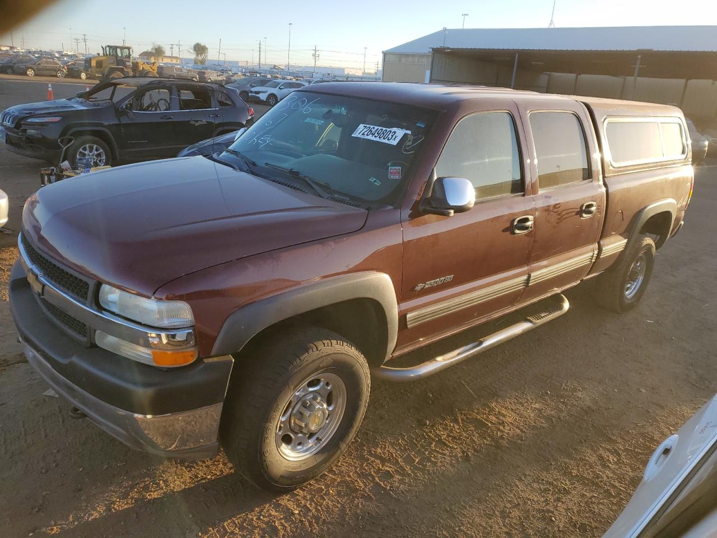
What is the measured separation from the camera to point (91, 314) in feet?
7.45

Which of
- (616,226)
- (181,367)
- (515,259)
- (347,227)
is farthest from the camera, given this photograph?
(616,226)

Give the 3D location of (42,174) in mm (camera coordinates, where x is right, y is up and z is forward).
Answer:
(-3574, 1067, 6168)

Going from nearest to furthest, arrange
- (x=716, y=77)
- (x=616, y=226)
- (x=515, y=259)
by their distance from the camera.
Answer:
(x=515, y=259)
(x=616, y=226)
(x=716, y=77)

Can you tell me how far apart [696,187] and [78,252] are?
14.6 meters

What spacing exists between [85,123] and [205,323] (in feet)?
25.4

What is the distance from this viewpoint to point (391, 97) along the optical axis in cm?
340

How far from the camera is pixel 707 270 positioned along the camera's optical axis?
6910mm

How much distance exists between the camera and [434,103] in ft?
10.6

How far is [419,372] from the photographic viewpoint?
10.3 feet

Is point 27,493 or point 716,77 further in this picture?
point 716,77

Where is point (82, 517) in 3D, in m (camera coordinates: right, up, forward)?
(-1.27, -1.14, 2.50)

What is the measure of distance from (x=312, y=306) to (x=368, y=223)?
54cm

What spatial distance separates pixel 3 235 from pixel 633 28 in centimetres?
3205

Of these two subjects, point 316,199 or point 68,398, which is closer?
point 68,398

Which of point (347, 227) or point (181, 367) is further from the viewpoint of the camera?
point (347, 227)

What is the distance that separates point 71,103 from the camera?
8.96 meters

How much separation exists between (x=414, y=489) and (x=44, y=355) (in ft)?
6.33

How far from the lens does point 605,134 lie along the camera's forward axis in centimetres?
432

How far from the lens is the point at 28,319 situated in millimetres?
2672

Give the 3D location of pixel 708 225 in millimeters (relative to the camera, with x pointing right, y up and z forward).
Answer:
(6009, 744, 9359)

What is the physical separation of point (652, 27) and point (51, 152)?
30544 millimetres

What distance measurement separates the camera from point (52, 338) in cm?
250
